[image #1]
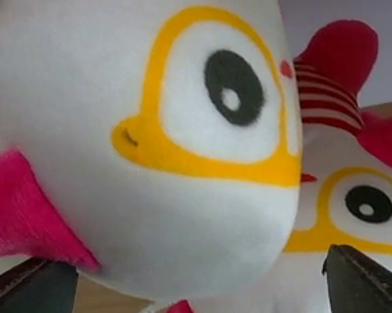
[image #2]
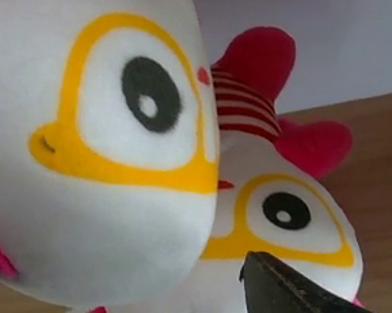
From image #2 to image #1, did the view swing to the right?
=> No
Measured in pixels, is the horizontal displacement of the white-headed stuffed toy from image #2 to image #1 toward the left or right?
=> Right
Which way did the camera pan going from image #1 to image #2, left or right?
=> Right
